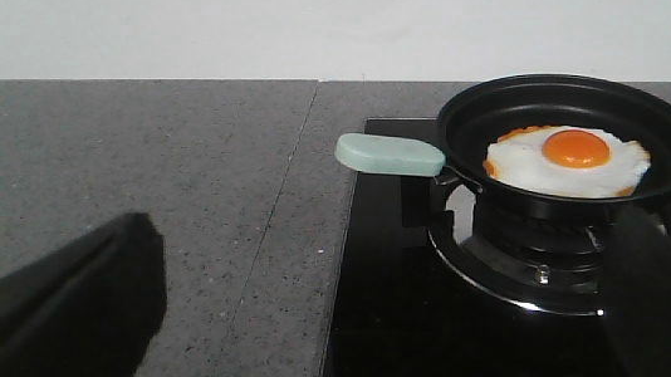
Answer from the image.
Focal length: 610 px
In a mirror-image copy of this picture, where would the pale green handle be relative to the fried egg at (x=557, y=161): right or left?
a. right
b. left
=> a
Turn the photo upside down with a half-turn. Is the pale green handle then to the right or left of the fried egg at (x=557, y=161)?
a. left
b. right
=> b
